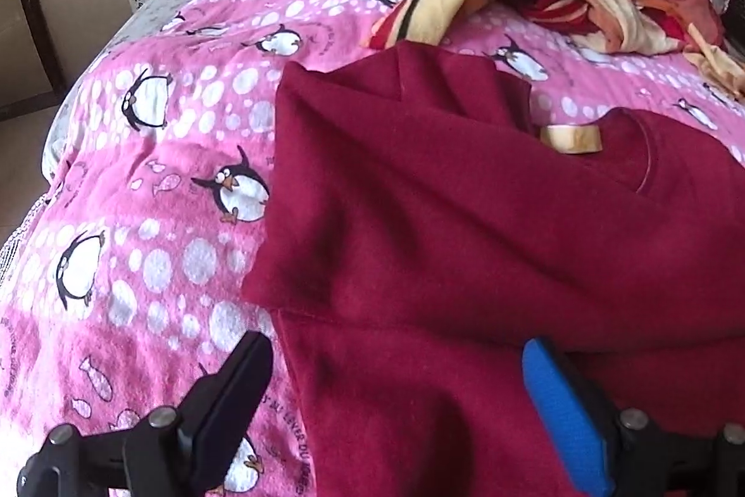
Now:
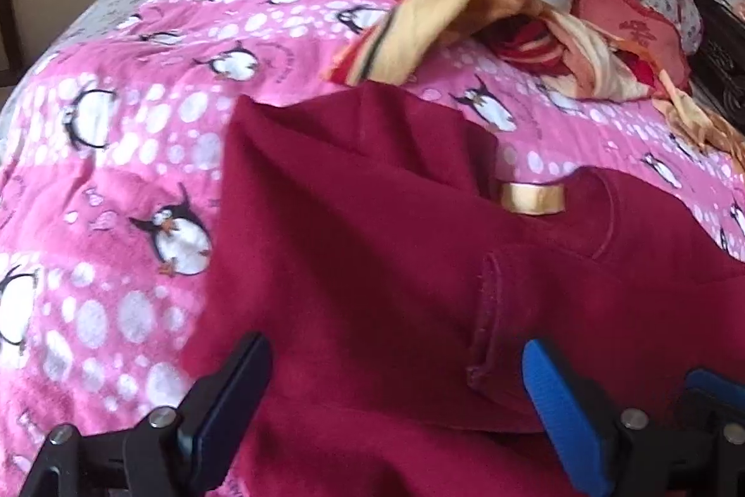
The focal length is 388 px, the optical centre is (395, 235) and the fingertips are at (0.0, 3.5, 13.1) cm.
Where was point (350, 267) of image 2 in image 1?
[400, 198]
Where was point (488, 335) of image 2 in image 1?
[540, 259]
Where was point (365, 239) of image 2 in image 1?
[413, 174]
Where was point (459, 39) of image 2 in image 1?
[487, 4]
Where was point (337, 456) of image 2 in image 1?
[392, 381]
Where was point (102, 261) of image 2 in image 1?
[167, 216]
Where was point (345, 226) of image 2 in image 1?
[394, 163]
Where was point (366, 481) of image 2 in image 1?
[421, 408]
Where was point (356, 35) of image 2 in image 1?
[390, 8]
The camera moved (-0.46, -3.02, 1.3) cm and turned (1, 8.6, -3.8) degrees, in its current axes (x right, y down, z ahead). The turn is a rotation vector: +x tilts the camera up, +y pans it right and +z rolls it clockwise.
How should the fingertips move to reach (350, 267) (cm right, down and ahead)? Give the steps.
Same point in image 1: (400, 198)
Lens distortion: small
Corrected for the turn = (400, 198) rotated by (-1, -8.6, 3.8) degrees = (344, 203)
Shift in y = 203 - 267 = -64 px
Pixels from centre = 203 - 235 = -32 px
Depth = (focal length * move down - pixels from centre * move ahead) / shift = (388 * (-3.02) - (-32) * 1.3) / (-64) = (-1171.76 - (-41.6)) / (-64) = -1130.16 / (-64) = 17.7 cm
Right of the camera = (x - centre x) * depth / focal length = (350 - 395) * 17.7 / 388 = -2.1 cm
Down from the camera = (y - centre y) * depth / focal length = (267 - 235) * 17.7 / 388 = 1.5 cm
From the fingertips = (right, down, depth) - fingertips = (-2.1, 1.5, 17.7) - (0.0, 3.5, 13.1) = (-2.1, -2.0, 4.6) cm
If I closed now, would that point be between the fingertips? no
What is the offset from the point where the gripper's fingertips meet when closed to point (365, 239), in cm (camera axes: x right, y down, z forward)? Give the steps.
Same point in image 1: (413, 174)
Lens distortion: small
Corrected for the turn = (413, 174) rotated by (-1, -8.6, 3.8) degrees = (358, 180)
Shift in y = 180 - 239 = -59 px
Pixels from centre = 180 - 235 = -55 px
Depth = (focal length * move down - pixels from centre * move ahead) / shift = (388 * (-3.02) - (-55) * 1.3) / (-59) = (-1171.76 - (-71.5)) / (-59) = -1100.26 / (-59) = 18.6 cm
Right of the camera = (x - centre x) * depth / focal length = (365 - 395) * 18.6 / 388 = -1.4 cm
Down from the camera = (y - centre y) * depth / focal length = (239 - 235) * 18.6 / 388 = 0.2 cm
From the fingertips = (right, down, depth) - fingertips = (-1.4, 0.2, 18.6) - (0.0, 3.5, 13.1) = (-1.4, -3.3, 5.5) cm
If I closed now, would that point be between the fingertips? no
